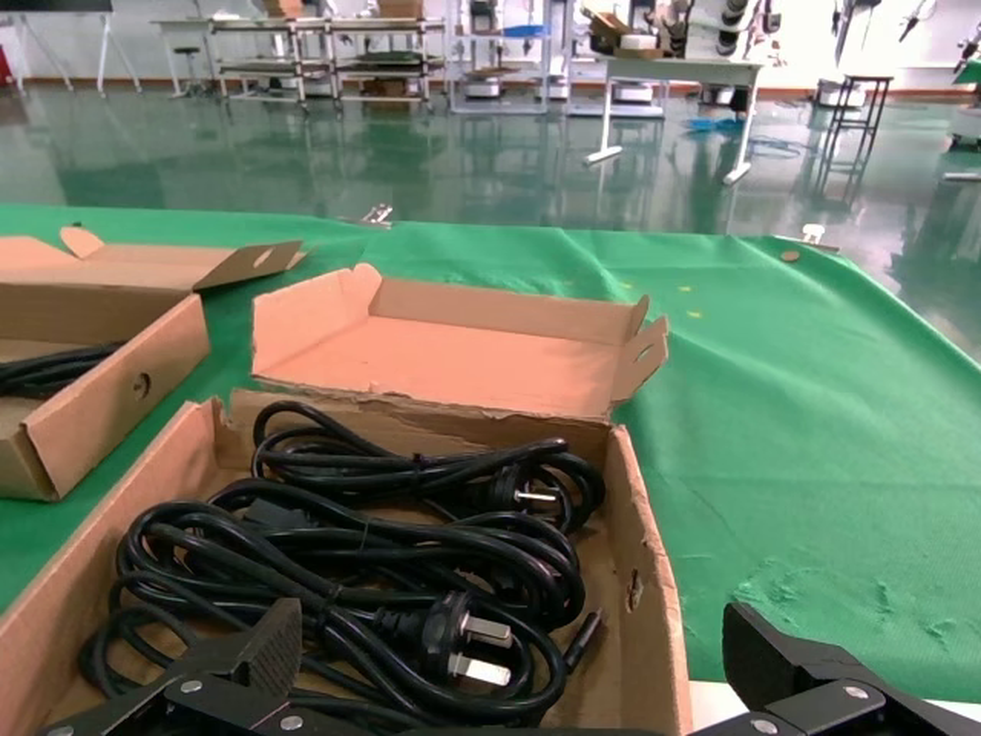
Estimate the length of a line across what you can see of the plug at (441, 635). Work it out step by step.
Real size ~ 5.5 cm
Edges: (375, 629), (511, 642)
Apparent size = sqrt((511 - 375)**2 + (642 - 629)**2) = 137 px
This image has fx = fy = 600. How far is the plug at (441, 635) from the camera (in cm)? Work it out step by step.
Depth = focal length * real size / apparent size = 600 * 5.5 / 137 = 24.1 cm
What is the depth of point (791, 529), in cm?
31.5
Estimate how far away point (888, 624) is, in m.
0.265
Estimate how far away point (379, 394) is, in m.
0.357
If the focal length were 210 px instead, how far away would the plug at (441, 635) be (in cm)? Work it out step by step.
Depth = focal length * real size / apparent size = 210 * 5.5 / 137 = 8.4 cm
